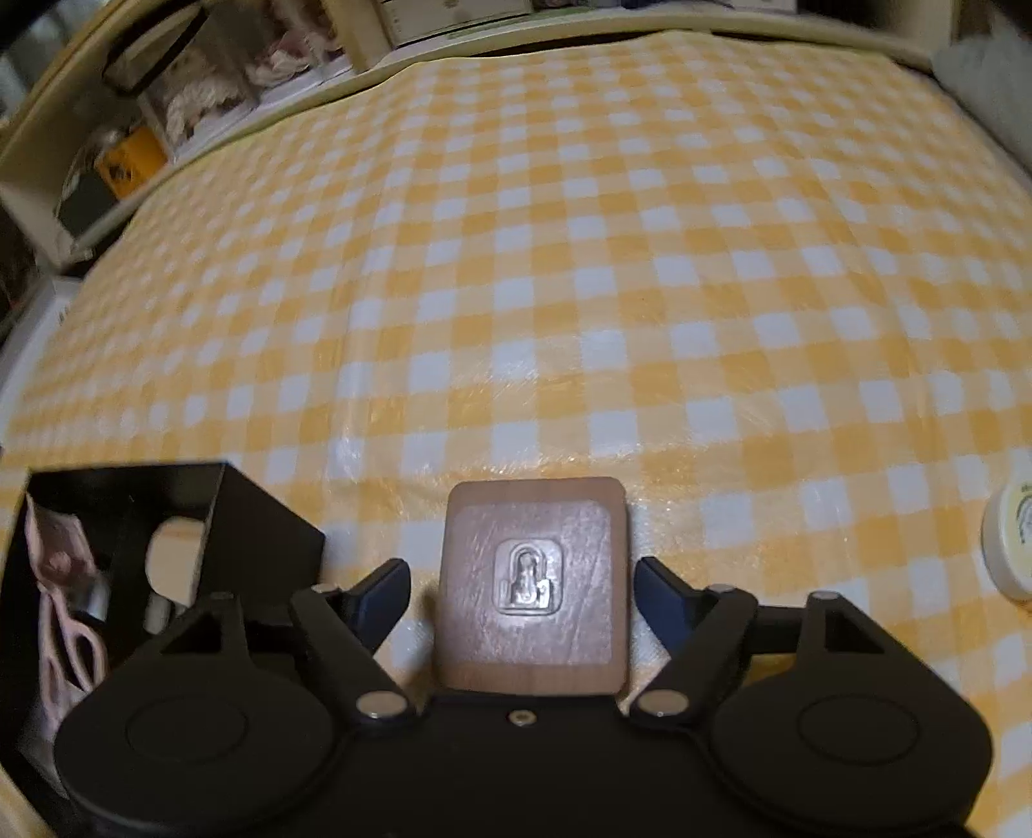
(1) If the robot picked up the small metal relief and set it down at the yellow checked cloth seen at (736,280), would the object move farther from the camera or closer to the camera?
Solution: farther
(2) Does the small metal relief measure over 3 centimetres across?
Solution: no
(3) Should the small metal relief go down or up in the frame in order to reach the yellow checked cloth seen at (736,280)?
Solution: up
(4) Could you check if the small metal relief is to the left or right of the yellow checked cloth seen at (736,280) in this image?
Solution: left
